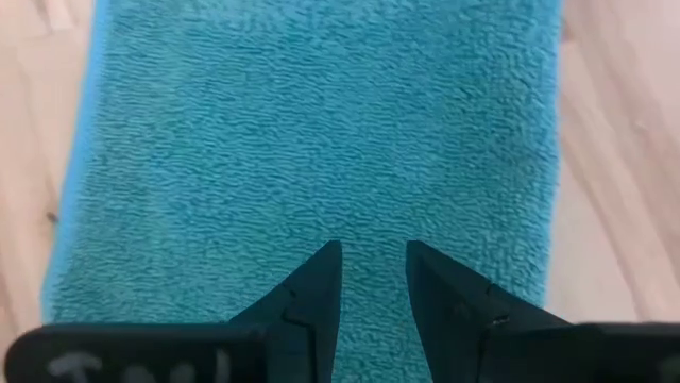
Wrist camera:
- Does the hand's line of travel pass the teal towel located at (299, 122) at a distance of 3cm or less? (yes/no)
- no
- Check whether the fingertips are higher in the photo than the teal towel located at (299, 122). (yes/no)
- No.
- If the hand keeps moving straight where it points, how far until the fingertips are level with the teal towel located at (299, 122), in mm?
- That'd be 29mm.
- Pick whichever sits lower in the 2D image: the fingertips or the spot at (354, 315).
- In the 2D image, the spot at (354, 315) appears lower than the fingertips.
